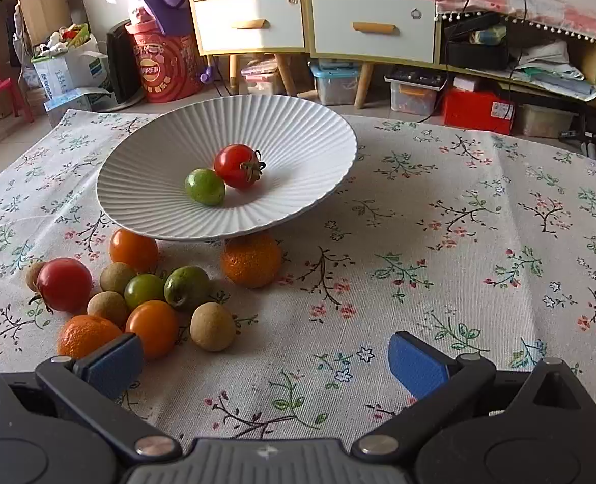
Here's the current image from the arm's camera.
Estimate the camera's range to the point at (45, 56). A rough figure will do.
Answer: 47 inches
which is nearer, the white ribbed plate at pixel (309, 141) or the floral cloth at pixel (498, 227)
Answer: the floral cloth
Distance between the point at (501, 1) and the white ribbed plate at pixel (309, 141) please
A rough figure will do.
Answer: 37 inches
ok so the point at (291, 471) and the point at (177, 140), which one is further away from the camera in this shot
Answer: the point at (177, 140)
